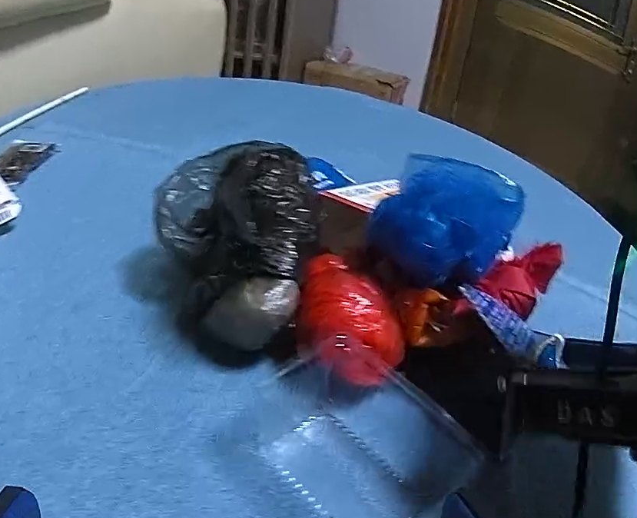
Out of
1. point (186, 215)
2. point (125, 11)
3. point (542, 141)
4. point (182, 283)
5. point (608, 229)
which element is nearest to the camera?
point (186, 215)

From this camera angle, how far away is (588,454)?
0.737 ft

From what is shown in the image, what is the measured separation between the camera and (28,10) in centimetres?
48.5

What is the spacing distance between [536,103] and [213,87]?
2.281m

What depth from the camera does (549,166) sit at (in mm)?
2519

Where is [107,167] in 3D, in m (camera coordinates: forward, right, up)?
(0.406, -0.191, 0.093)

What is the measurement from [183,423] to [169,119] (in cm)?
43.3

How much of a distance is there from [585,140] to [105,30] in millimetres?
2542

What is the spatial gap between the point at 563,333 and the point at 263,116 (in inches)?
17.05

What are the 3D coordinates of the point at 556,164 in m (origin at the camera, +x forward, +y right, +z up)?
(2.491, 1.397, 0.603)

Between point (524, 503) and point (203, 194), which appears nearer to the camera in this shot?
point (524, 503)

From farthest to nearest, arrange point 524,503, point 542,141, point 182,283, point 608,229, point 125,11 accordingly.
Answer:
1. point 542,141
2. point 125,11
3. point 608,229
4. point 182,283
5. point 524,503

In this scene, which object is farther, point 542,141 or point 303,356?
point 542,141

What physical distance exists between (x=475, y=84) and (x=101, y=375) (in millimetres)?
2676

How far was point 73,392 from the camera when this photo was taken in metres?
0.196

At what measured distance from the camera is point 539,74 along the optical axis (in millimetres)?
2292

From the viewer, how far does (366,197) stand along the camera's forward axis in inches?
12.27

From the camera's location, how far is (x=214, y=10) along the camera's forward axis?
3.000 ft

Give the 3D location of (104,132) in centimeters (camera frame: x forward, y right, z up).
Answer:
(48.3, -23.1, 15.2)

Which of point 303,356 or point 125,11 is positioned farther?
point 125,11

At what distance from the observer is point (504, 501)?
0.191 metres

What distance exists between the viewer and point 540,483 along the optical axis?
8.00 inches

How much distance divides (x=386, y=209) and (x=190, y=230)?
100mm
